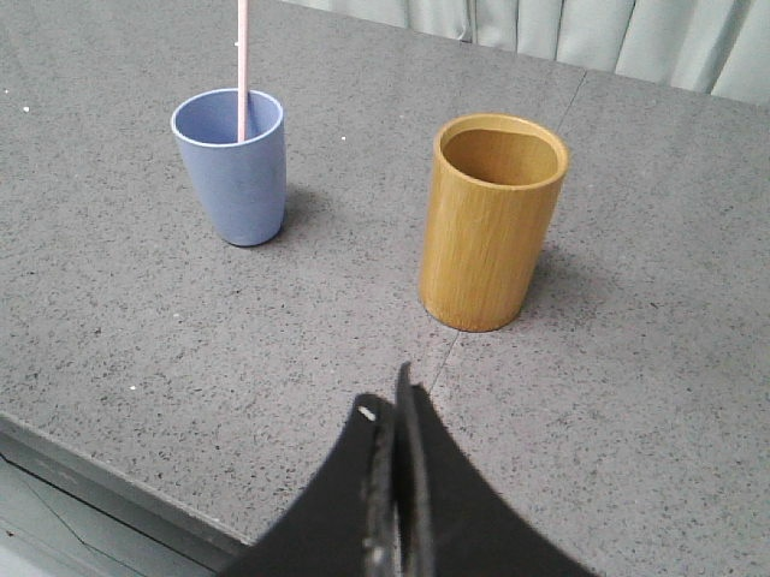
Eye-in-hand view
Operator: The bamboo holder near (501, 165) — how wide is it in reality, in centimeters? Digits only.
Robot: 7.5
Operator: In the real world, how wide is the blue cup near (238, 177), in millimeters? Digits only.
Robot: 69
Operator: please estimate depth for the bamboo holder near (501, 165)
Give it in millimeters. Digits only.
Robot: 407
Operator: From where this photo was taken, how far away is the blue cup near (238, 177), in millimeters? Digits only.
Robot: 421
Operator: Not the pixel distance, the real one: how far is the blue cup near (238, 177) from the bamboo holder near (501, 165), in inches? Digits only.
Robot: 7.2
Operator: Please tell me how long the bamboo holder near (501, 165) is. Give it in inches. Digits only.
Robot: 5.8
